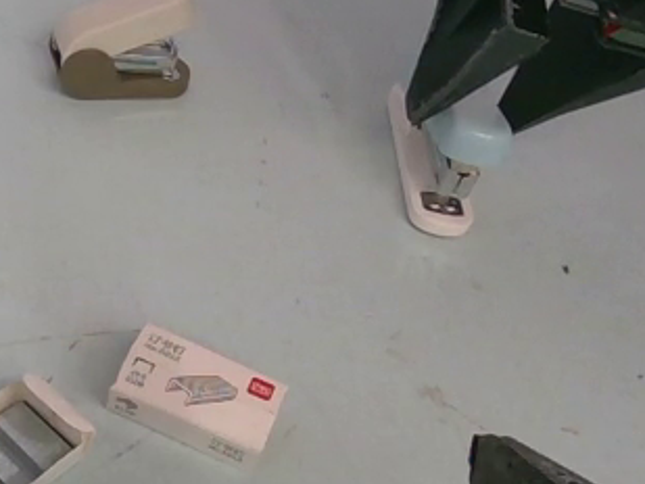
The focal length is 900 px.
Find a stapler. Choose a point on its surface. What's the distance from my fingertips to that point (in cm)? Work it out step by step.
Where the fingertips would meet: pixel (210, 461), depth ~ 14.9 cm
Stapler: pixel (113, 46), depth ~ 40.0 cm
Ahead = object depth - fingertip depth = 40.0 - 14.9 = 25.1 cm
Right of the fingertips ~ -4.6 cm
Down from the fingertips ~ -15.5 cm
Distance = sqrt(ahead**2 + right**2 + down**2) = sqrt(25.1**2 + (-4.6)**2 + (-15.5)**2) = 29.9 cm
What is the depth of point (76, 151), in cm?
39.1
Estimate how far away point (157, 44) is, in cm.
41.9
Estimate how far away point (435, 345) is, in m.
0.363
